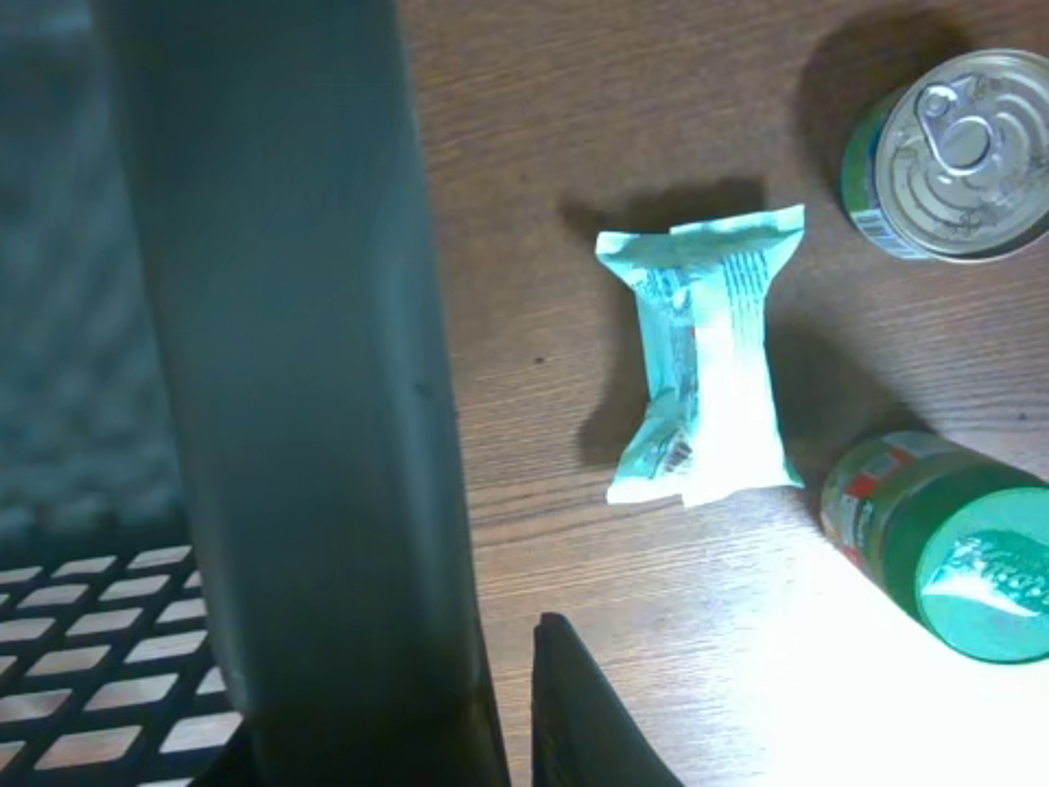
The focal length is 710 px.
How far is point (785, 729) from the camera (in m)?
0.346
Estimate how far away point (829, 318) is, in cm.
30.8
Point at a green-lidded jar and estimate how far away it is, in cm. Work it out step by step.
Location: (986, 549)
Edge pixels: (925, 626), (1009, 467)
Apparent span = sqrt((1009 - 925)^2 + (626 - 467)^2) = 180 px
True span ≈ 6.2 cm
Depth = focal length * true span / apparent span = 710 * 6.2 / 180 = 24.5 cm
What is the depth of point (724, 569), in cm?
33.3
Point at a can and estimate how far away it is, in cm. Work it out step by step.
Location: (971, 149)
Edge pixels: (968, 55), (968, 261)
Apparent span = 261 - 55 = 206 px
True span ≈ 7.4 cm
Depth = focal length * true span / apparent span = 710 * 7.4 / 206 = 25.5 cm
